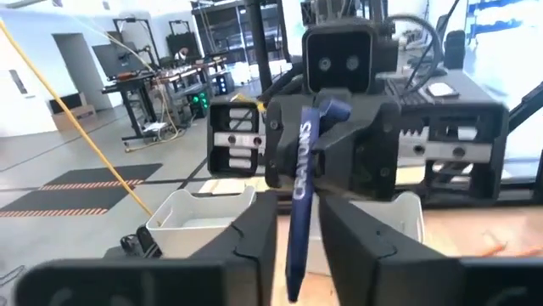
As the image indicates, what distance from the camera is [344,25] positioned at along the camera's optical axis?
0.176m

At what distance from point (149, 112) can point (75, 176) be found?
1.369m

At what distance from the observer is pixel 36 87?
514.5 cm

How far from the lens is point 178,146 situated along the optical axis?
146.21 inches

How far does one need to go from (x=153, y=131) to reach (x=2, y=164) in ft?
8.031

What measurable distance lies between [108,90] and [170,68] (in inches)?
46.64

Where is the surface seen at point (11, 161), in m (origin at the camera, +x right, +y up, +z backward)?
(-4.107, -0.101, -4.261)

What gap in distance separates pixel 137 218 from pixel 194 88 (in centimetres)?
307.0

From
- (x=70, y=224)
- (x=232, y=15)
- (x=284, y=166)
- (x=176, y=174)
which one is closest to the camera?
(x=284, y=166)

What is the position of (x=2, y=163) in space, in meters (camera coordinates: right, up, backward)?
(-4.216, -0.127, -4.241)

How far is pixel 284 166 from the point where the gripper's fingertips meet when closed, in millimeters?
17

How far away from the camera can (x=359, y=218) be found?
3.07 inches

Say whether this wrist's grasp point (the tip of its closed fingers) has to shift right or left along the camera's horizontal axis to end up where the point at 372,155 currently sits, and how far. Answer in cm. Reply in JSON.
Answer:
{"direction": "right", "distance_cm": 4.4}

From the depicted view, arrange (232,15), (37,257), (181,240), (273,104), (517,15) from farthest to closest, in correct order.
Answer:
(232,15) → (517,15) → (37,257) → (181,240) → (273,104)

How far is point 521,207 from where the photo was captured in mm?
489

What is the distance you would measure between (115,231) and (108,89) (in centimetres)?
239.6

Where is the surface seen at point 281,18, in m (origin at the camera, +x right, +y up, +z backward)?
(0.024, 0.423, -0.844)

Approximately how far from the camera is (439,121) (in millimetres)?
160

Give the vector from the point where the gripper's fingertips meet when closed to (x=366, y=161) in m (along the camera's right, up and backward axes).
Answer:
(0.042, 0.016, -0.044)

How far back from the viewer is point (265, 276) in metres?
0.070

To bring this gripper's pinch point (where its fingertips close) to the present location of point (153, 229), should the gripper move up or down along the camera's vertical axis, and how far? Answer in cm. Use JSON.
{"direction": "down", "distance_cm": 11.4}

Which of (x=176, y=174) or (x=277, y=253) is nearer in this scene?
(x=277, y=253)

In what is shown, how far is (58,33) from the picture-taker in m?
5.230

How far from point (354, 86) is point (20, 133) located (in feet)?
23.600

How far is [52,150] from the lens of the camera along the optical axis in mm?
4515

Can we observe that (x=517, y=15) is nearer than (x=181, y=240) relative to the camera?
No

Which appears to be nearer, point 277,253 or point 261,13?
point 277,253
